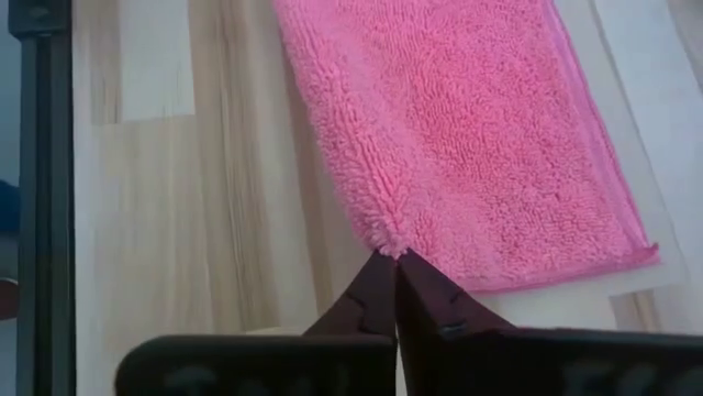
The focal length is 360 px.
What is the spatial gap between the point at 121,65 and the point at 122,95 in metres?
0.02

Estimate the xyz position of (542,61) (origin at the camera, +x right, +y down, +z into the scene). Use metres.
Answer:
(0.096, -0.071, 0.180)

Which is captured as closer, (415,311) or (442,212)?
(415,311)

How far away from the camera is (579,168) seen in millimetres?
171

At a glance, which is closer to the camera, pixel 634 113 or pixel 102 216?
pixel 102 216

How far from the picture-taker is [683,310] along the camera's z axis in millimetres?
165

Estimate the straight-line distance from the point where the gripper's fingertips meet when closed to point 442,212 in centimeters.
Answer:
5.1

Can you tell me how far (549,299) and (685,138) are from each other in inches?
4.61

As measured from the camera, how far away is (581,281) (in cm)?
16.4

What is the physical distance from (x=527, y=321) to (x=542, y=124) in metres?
0.09

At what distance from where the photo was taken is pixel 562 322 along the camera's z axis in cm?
15.9

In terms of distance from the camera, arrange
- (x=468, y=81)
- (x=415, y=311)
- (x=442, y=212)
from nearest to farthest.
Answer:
(x=415, y=311) → (x=442, y=212) → (x=468, y=81)

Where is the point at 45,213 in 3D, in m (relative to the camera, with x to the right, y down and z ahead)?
(-0.132, 0.006, 0.152)

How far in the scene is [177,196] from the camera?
0.16m

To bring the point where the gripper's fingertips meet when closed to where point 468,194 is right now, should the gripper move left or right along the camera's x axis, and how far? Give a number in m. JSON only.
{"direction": "right", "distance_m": 0.041}

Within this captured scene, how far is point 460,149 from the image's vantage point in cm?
16.2

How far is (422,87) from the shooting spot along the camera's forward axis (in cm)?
16.5

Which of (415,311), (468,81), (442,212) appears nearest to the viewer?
(415,311)

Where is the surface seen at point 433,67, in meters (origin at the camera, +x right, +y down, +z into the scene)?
(0.038, -0.063, 0.168)

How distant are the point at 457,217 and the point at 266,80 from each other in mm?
110

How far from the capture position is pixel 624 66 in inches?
7.50

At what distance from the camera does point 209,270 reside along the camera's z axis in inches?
6.01

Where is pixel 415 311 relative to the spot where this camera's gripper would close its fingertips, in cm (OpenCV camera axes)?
(0.2, 0.4, -3.7)

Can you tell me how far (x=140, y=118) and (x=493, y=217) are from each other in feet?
0.55

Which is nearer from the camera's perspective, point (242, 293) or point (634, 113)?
point (242, 293)

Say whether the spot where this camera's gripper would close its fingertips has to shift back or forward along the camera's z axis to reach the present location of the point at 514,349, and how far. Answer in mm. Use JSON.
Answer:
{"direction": "back", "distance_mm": 72}

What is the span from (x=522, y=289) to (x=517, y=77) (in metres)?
0.10
